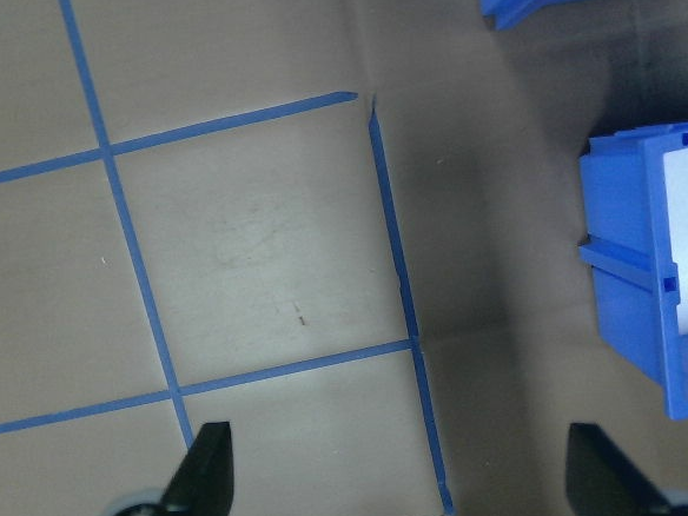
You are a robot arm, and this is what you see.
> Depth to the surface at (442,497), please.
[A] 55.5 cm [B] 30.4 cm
A
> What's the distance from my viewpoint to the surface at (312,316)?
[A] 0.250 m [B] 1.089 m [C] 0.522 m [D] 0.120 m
C
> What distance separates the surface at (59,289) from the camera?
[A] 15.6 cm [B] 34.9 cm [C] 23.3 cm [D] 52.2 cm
D
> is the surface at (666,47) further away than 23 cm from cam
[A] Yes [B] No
A
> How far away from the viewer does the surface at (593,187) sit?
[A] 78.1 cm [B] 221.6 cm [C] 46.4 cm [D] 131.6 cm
C
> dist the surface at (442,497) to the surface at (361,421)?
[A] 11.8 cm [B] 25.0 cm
A
